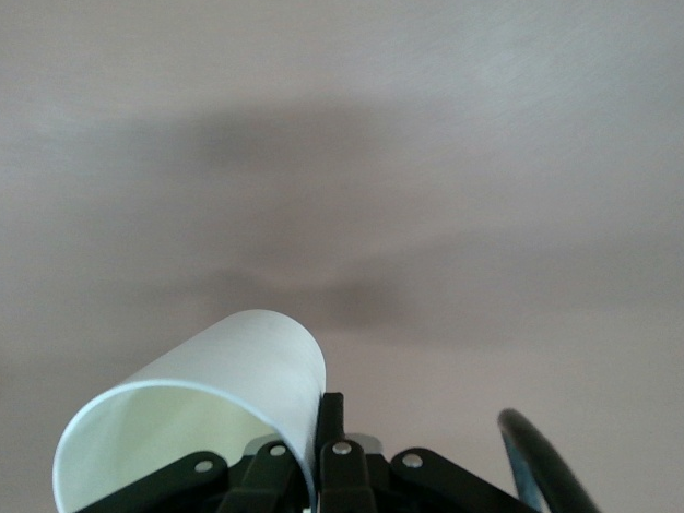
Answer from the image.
### is the spot at pixel (180, 412) nearer to camera compared to the spot at pixel (111, 105)
[A] Yes [B] No
A

### How much depth separates the spot at pixel (545, 498) from the spot at pixel (54, 415)?
[A] 221 mm [B] 126 mm [C] 684 mm [D] 389 mm
A

### How far does the spot at pixel (262, 277) lie from the point of view of this shot?
[A] 377 mm [B] 258 mm [C] 121 mm [D] 177 mm
B

